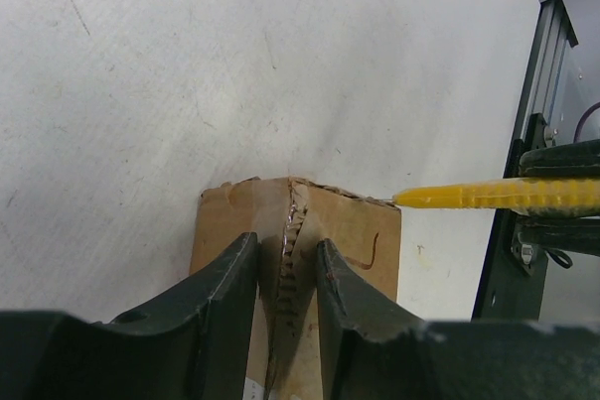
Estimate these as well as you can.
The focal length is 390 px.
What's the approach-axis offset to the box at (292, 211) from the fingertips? 0.5 centimetres or so.
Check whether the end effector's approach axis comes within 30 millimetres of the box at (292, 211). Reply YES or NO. YES
